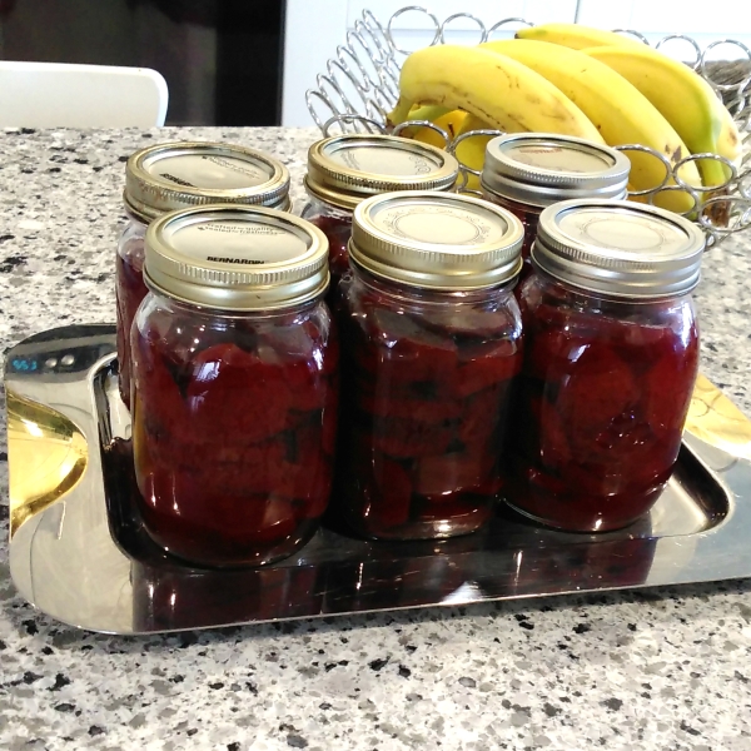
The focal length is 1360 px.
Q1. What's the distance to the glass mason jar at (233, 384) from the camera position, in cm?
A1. ~50.0 cm

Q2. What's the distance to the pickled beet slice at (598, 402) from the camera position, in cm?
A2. ~54.3 cm

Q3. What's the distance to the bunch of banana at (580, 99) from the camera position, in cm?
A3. ~78.9 cm

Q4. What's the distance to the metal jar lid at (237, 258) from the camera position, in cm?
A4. ~50.4 cm

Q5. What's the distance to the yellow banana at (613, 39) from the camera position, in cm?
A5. ~87.9 cm

